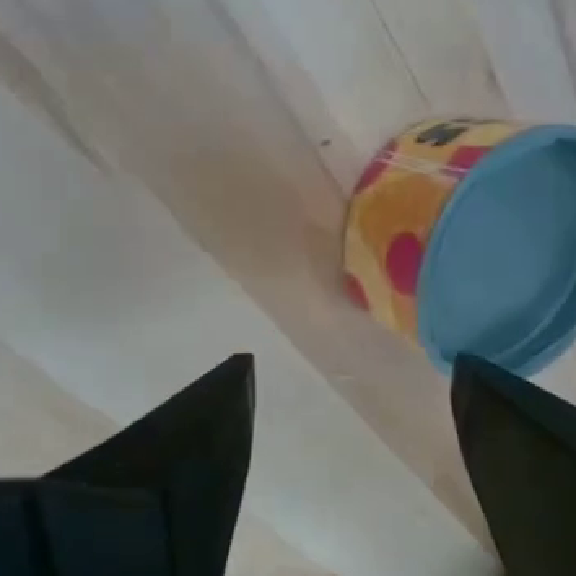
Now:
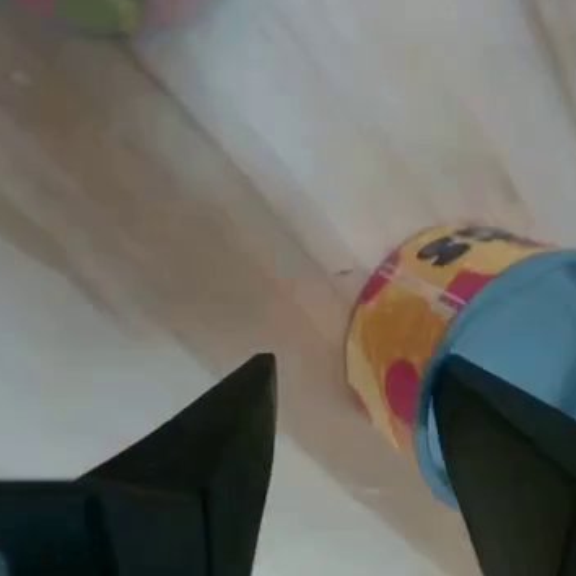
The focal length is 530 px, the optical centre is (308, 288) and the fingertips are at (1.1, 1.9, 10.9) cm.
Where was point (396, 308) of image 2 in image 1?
[395, 187]
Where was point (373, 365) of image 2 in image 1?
[372, 246]
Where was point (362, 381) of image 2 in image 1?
[360, 265]
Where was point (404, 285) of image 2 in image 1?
[403, 166]
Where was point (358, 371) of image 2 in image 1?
[355, 256]
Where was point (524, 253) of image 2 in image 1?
[518, 128]
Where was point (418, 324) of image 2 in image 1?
[420, 197]
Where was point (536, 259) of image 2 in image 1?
[528, 133]
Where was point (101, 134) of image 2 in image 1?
out of view
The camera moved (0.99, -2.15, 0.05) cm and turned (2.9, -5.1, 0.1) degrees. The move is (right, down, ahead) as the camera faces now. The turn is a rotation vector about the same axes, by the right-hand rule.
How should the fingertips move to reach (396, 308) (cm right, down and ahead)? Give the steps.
Match in image 1: (395, 187)
Lens distortion: small
With the camera's turn undone = (395, 187) rotated by (-2.9, 5.1, -0.1) degrees = (443, 213)
Parallax in y = 213 - 308 = -95 px
Pixels from centre = 213 - 288 = -75 px
Depth = (focal length * move down - pixels from centre * move ahead) / parallax = (530 * (-2.15) - (-75) * 0.05) / (-95) = (-1139.5 - (-3.75)) / (-95) = -1135.75 / (-95) = 12.0 cm
Right of the camera = (x - centre x) * depth / focal length = (396 - 308) * 12.0 / 530 = 2.0 cm
Down from the camera = (y - centre y) * depth / focal length = (308 - 288) * 12.0 / 530 = 0.5 cm
From the fingertips = (right, down, depth) - fingertips = (2.0, 0.5, 12.0) - (1.1, 1.9, 10.9) = (0.9, -1.4, 1.1) cm
Would the fingertips close on that exact spot? no
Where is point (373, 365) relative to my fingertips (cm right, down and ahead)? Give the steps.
Match in image 1: (372, 246)
Lens distortion: small
With the camera's turn undone = (372, 246) rotated by (-2.9, 5.1, -0.1) degrees = (420, 272)
Parallax in y = 272 - 365 = -93 px
Pixels from centre = 272 - 288 = -16 px
Depth = (focal length * move down - pixels from centre * move ahead) / parallax = (530 * (-2.15) - (-16) * 0.05) / (-93) = (-1139.5 - (-0.8)) / (-93) = -1138.7 / (-93) = 12.2 cm
Right of the camera = (x - centre x) * depth / focal length = (373 - 308) * 12.2 / 530 = 1.5 cm
Down from the camera = (y - centre y) * depth / focal length = (365 - 288) * 12.2 / 530 = 1.8 cm
From the fingertips = (right, down, depth) - fingertips = (1.5, 1.8, 12.2) - (1.1, 1.9, 10.9) = (0.4, -0.1, 1.3) cm
Would the fingertips close on that exact spot? maybe
